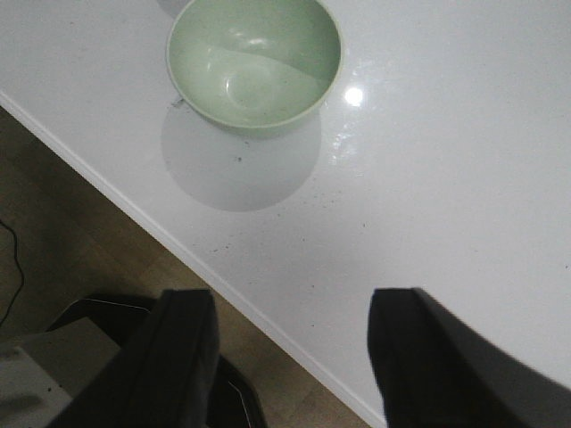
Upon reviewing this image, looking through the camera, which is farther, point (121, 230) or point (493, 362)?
point (121, 230)

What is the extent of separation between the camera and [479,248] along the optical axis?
0.350 meters

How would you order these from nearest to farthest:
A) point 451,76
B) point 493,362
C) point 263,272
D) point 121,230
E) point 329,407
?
1. point 493,362
2. point 263,272
3. point 451,76
4. point 329,407
5. point 121,230

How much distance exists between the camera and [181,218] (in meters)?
0.354

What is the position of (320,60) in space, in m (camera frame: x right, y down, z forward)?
(0.032, -0.120, 0.368)

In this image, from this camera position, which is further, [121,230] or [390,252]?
[121,230]

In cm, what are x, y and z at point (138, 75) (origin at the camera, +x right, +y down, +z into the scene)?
(-12.8, -11.5, 39.5)

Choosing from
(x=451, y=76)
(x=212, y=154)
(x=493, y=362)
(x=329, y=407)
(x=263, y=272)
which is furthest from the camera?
(x=329, y=407)

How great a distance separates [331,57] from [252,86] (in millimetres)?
78

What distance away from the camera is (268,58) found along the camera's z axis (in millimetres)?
399

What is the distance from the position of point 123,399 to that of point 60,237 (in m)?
1.142

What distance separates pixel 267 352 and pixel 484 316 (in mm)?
779

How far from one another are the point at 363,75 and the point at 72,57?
10.33 inches

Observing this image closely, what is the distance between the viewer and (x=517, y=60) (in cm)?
40.6

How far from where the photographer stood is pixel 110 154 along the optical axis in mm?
370

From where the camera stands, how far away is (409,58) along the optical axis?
0.404m

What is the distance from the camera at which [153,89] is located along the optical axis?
1.281ft

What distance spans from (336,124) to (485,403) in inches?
12.82

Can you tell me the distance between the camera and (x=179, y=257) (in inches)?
13.64

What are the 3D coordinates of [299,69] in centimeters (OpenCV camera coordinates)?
(1.5, -11.9, 39.3)

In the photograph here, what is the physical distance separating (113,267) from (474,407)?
1.096 meters

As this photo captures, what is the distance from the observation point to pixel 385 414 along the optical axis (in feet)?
0.332

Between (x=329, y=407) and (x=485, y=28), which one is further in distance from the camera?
(x=329, y=407)
